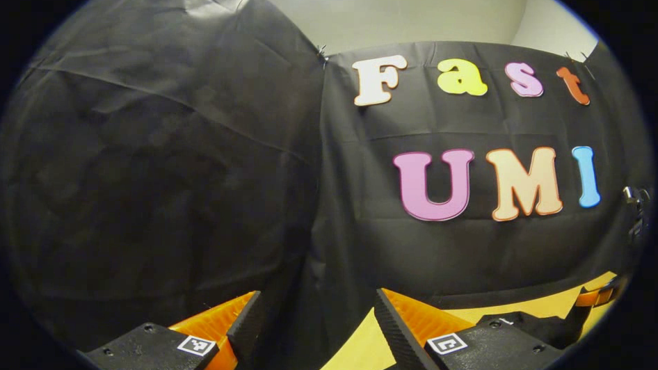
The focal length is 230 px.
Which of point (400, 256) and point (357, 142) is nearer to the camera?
point (400, 256)

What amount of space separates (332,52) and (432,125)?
2.748 feet

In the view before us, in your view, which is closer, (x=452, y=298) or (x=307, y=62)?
(x=452, y=298)

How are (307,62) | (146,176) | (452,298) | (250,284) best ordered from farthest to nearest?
(307,62)
(452,298)
(250,284)
(146,176)

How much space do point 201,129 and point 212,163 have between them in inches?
3.25

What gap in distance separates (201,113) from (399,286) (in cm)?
90.7

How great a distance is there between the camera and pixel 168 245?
0.28 meters

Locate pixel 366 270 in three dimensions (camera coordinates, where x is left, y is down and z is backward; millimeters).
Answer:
(-158, 399, -835)

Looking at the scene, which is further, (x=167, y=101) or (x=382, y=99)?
(x=382, y=99)

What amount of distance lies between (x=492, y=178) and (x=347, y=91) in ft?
2.60

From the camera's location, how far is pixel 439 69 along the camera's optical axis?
0.79 m

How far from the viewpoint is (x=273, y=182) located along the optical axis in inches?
24.21

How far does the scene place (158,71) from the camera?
0.814 feet

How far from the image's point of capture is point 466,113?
28.38 inches

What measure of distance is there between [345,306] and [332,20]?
2532 millimetres

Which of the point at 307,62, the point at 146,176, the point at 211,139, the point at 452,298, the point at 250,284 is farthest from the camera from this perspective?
the point at 307,62

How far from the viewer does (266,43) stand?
1.867 feet

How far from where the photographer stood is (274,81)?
0.63 meters

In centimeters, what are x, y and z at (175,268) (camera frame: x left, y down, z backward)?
(26.0, 16.1, -28.4)

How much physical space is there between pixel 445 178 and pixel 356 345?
2.254 ft

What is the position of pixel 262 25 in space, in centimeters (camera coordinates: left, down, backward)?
(21.9, -62.5, -54.1)

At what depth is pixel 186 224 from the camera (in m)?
0.33

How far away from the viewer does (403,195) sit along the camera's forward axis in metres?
0.82
